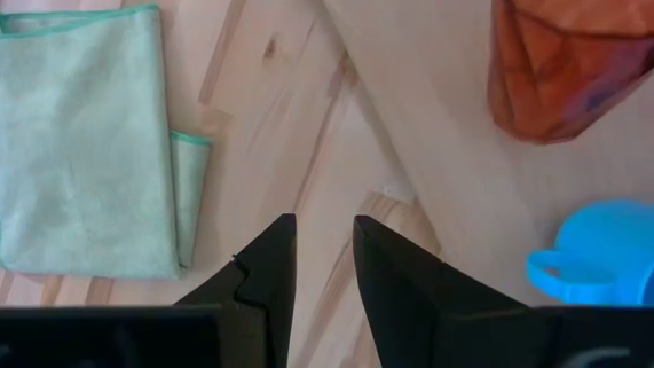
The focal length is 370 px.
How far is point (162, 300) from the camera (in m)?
0.374
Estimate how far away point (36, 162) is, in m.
0.342
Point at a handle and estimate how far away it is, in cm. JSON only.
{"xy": [582, 286], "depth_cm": 22.2}
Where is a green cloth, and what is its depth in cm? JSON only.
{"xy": [96, 178], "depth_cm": 34.3}
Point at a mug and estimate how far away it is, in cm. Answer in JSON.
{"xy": [598, 268], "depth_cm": 23.6}
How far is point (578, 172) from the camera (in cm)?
28.7
